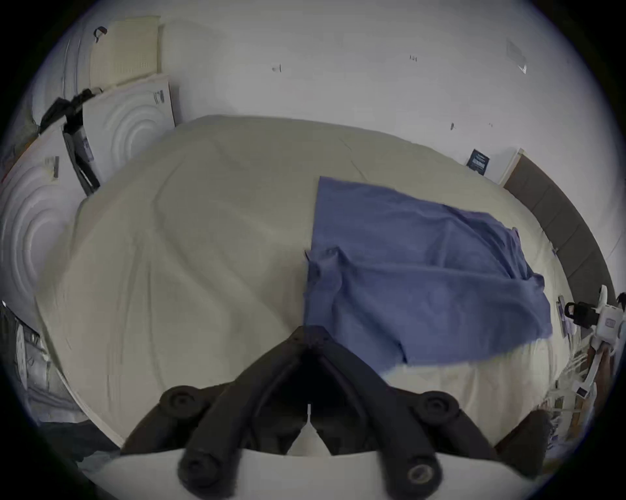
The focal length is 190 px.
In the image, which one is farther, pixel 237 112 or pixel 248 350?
pixel 237 112

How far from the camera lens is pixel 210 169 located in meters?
0.33

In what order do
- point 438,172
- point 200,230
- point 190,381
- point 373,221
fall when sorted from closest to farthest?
point 190,381 < point 200,230 < point 373,221 < point 438,172

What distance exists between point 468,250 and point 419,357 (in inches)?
8.82

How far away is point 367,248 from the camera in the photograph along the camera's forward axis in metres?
0.24

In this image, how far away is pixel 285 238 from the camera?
23.7 centimetres

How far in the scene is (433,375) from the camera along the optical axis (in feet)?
0.47

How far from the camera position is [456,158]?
80.2 centimetres

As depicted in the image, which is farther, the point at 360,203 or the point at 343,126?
the point at 343,126

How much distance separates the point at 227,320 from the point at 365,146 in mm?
603

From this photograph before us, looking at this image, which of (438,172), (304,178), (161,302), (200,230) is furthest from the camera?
(438,172)

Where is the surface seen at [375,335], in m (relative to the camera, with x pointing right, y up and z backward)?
(0.061, -0.084, -0.165)

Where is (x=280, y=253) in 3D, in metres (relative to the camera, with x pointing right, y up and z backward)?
(-0.039, -0.003, -0.221)

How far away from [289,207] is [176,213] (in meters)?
0.19

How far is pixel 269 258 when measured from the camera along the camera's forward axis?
0.705ft

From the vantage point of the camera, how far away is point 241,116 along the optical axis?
0.73 metres

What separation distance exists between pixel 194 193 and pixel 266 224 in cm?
16.8

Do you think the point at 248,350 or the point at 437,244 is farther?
the point at 437,244

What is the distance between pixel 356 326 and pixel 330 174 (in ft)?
0.97

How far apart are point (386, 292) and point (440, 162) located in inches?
30.40

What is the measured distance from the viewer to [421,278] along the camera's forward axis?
210 mm

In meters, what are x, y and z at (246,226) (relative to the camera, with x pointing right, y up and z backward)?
(-0.091, 0.033, -0.242)

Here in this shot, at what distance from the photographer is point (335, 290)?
0.19 metres
